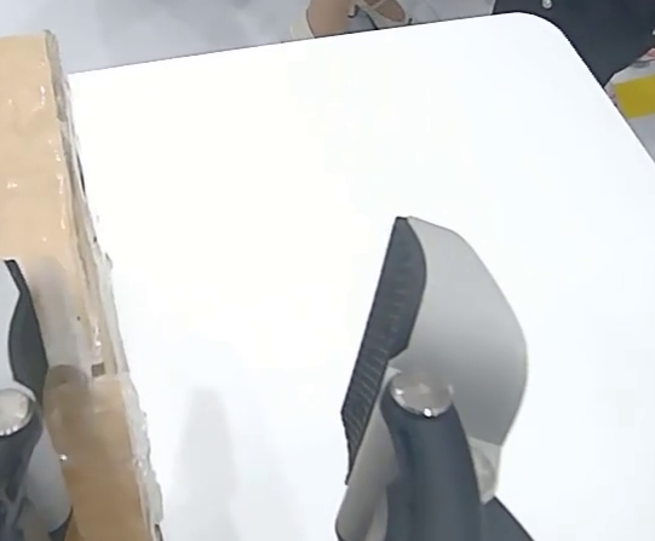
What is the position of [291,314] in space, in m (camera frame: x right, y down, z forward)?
(-0.022, 0.028, 0.331)

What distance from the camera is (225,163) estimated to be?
14.38 inches

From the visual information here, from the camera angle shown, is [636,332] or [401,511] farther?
[636,332]

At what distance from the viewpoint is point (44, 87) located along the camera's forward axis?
16.3 centimetres

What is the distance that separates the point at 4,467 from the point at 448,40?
0.44 meters

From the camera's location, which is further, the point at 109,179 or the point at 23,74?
the point at 109,179

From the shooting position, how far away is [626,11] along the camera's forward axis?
71.9cm

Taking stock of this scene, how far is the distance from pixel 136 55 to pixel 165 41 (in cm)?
7.1

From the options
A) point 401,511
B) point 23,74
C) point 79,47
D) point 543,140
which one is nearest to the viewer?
point 401,511

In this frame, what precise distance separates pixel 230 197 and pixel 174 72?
0.11 metres

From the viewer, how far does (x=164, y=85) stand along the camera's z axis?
38.5 cm

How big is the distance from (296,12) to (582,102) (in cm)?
97.4

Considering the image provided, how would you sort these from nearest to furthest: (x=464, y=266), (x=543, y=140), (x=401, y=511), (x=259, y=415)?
1. (x=401, y=511)
2. (x=464, y=266)
3. (x=259, y=415)
4. (x=543, y=140)

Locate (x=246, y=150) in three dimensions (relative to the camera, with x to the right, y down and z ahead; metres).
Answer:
(-0.053, -0.073, 0.373)

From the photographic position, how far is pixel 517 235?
38.0cm

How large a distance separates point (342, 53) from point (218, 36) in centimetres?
87.6

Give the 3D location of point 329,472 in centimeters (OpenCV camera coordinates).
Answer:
(0.0, 10.2, 30.1)

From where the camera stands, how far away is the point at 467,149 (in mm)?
402

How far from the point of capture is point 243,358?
0.32m

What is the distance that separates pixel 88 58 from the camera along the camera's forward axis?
1.12 meters

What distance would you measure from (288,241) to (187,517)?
0.16 meters

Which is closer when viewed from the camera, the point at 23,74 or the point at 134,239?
the point at 23,74

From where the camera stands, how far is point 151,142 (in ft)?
1.19
